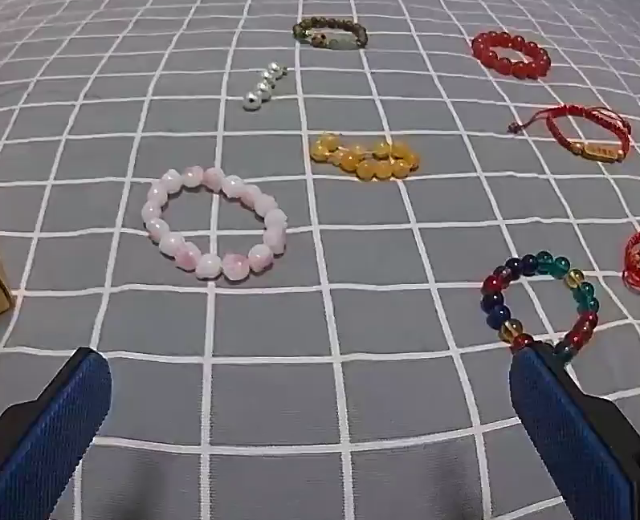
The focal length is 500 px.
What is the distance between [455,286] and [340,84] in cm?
17.1

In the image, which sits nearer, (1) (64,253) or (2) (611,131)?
(1) (64,253)

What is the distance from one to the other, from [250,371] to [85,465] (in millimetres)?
75

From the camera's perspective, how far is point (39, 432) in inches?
2.92

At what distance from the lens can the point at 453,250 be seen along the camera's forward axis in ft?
0.779

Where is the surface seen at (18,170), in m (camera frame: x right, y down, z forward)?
(-0.183, -0.051, 0.256)

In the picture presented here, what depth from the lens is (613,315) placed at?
0.213m

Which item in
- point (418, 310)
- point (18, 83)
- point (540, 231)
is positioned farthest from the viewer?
point (18, 83)

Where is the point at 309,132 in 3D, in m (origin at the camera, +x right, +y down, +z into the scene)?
(-0.006, -0.075, 0.286)

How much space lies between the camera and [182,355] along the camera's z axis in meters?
0.190

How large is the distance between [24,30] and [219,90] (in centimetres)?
24.9

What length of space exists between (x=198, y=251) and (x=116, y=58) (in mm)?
213

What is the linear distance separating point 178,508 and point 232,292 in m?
0.096

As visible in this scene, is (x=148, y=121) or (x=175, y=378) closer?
(x=175, y=378)

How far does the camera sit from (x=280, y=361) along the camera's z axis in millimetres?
191

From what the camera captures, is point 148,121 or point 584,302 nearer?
point 584,302

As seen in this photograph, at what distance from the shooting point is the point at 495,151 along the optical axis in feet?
0.950

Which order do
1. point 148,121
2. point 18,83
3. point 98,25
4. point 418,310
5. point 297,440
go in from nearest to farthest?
point 297,440 < point 418,310 < point 148,121 < point 18,83 < point 98,25

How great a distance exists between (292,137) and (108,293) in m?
0.138

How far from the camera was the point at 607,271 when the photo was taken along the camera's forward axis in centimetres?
23.6

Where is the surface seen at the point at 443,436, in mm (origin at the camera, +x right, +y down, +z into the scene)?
(46, 67, 174)

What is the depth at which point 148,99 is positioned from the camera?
0.982 feet

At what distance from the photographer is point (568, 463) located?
8.0cm
